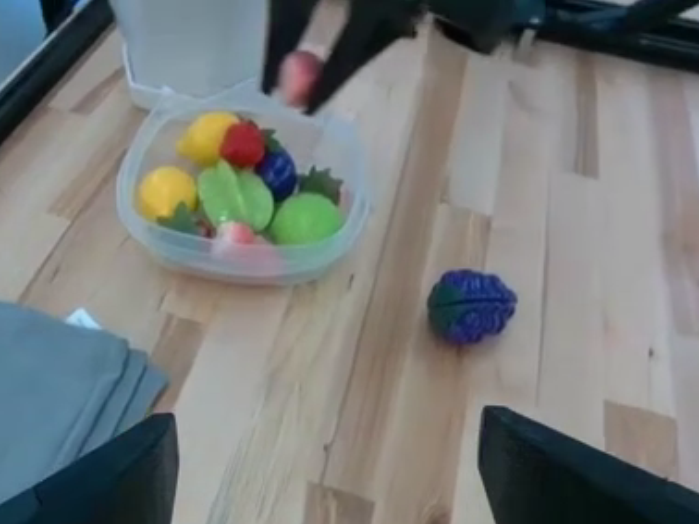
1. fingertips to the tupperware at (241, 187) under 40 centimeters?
Yes.
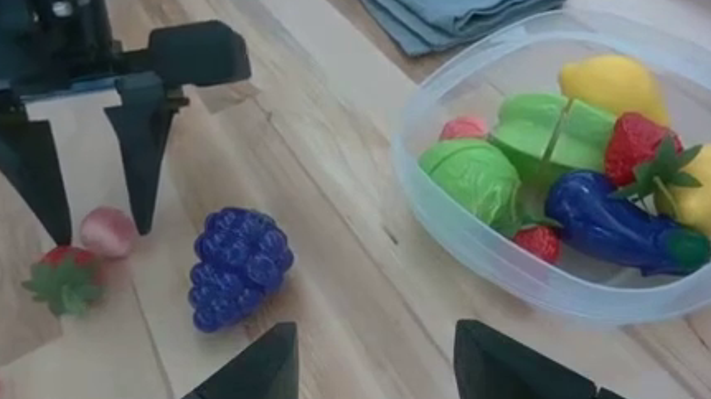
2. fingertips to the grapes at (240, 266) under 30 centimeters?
Yes.
